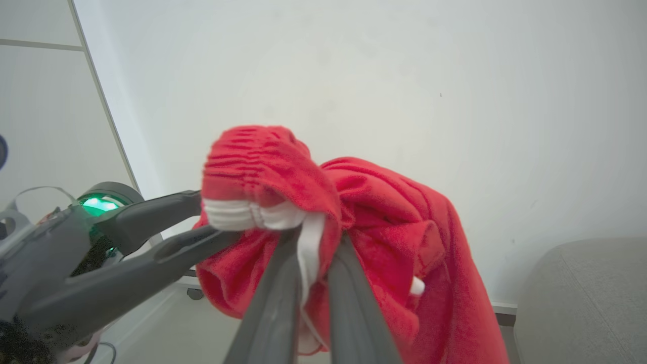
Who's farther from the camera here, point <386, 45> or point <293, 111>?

point <293, 111>

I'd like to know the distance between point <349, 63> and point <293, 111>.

about 17.5 centimetres

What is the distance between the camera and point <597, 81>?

about 40.7 centimetres

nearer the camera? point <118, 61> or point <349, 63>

point <349, 63>

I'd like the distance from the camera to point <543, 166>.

about 47.8 centimetres

